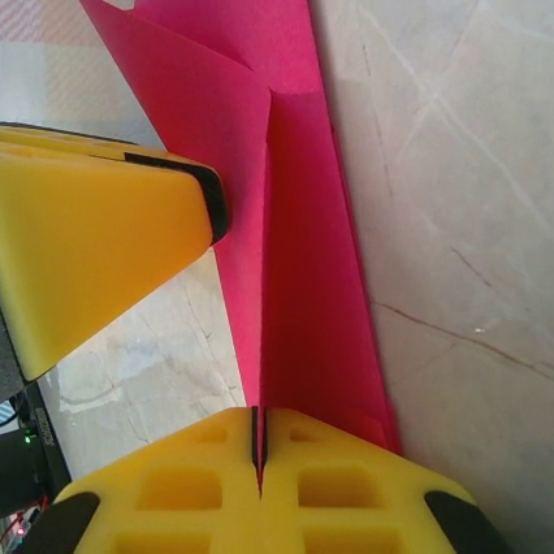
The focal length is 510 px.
[request] How much space is there between your fingertips and the paper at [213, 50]? [cm] Tell me briefly.
[reply] 7.5 cm from the fingertips.
